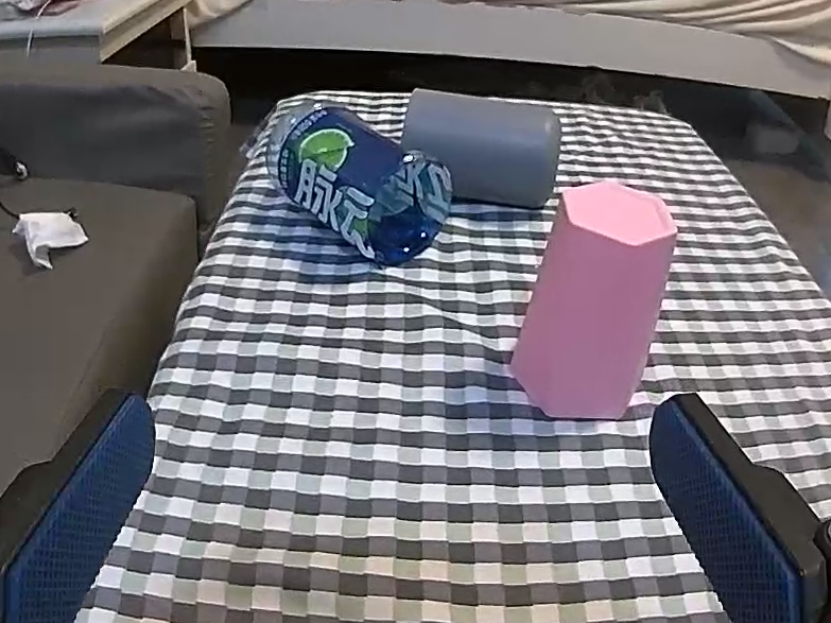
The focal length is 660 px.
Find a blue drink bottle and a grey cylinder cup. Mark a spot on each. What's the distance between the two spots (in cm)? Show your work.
Blue drink bottle: at (359, 182), depth ≈ 35.4 cm
Grey cylinder cup: at (481, 144), depth ≈ 41.5 cm
Gap across the image ≈ 7.9 cm
Depth gap = 41.5 − 35.4 = 6.1 cm
Total distance = √(gap across the image² + depth gap²) = √(7.9² + 6.1²) = 10.0 cm
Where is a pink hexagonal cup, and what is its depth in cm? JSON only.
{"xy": [592, 298], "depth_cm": 25.9}
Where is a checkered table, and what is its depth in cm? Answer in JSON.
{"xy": [426, 553], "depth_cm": 22.6}
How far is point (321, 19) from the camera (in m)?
1.499
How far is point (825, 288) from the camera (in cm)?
120.2
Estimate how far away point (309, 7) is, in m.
1.486
